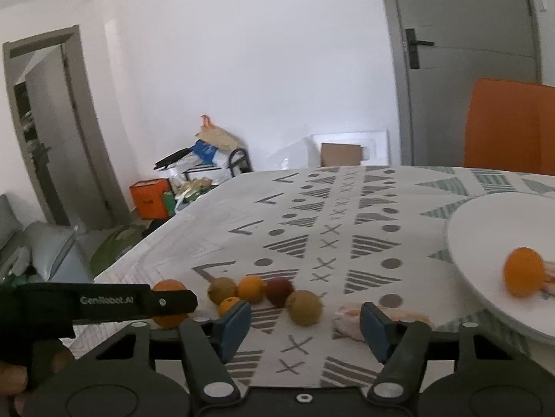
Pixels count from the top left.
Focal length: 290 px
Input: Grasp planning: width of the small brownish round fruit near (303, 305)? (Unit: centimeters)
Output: 2.5 centimeters
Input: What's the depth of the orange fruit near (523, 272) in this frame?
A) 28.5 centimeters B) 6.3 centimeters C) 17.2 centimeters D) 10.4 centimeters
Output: C
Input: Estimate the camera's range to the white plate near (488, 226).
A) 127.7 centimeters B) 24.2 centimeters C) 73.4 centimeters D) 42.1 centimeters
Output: B
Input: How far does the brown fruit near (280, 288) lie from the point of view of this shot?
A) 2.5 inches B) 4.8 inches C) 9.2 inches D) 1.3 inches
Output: C
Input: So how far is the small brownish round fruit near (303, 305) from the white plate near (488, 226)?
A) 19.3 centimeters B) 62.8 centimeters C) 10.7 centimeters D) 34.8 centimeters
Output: A
